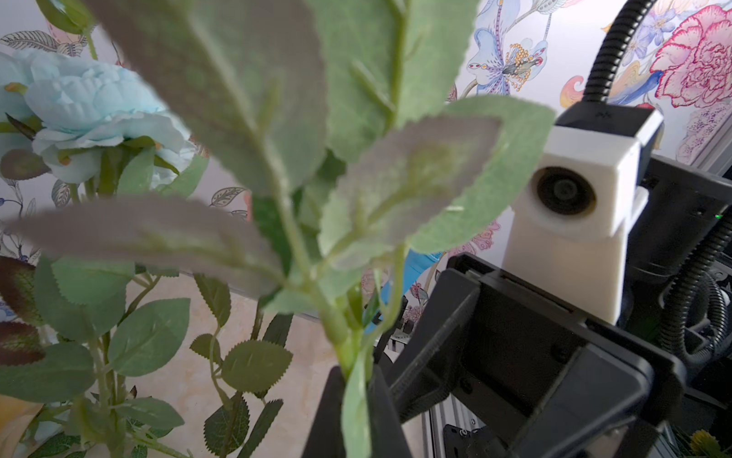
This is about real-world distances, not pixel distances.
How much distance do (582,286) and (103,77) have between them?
0.240m

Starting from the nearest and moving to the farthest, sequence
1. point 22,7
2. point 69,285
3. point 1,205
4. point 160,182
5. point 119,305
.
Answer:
point 69,285
point 119,305
point 160,182
point 22,7
point 1,205

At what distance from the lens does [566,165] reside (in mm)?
107

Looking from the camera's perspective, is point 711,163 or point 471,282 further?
point 711,163

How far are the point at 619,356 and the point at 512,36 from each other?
21.21 inches

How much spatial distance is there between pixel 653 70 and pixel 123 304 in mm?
758

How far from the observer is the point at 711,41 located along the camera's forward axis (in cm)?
48.9

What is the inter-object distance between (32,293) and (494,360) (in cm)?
22.0

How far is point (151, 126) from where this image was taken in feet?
0.506

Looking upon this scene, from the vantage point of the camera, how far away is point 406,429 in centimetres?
56.8

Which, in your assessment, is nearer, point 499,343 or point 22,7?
point 499,343

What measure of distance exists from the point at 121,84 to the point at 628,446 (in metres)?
0.247

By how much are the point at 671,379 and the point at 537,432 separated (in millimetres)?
57

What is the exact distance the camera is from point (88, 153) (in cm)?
15.4

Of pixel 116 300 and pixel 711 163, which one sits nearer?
pixel 116 300

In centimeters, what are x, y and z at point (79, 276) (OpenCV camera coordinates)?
(-12.7, 1.9, 13.3)

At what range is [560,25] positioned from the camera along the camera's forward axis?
0.492 m

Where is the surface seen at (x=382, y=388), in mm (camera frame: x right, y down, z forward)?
(4, 39, 84)

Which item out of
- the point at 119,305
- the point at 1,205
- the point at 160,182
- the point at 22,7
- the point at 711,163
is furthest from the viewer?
the point at 711,163

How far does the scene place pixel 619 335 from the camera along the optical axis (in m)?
0.131

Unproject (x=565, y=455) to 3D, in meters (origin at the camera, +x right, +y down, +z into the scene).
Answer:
(0.062, 0.065, 0.101)

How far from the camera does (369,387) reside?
0.278 ft

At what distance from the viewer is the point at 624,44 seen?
0.146 metres
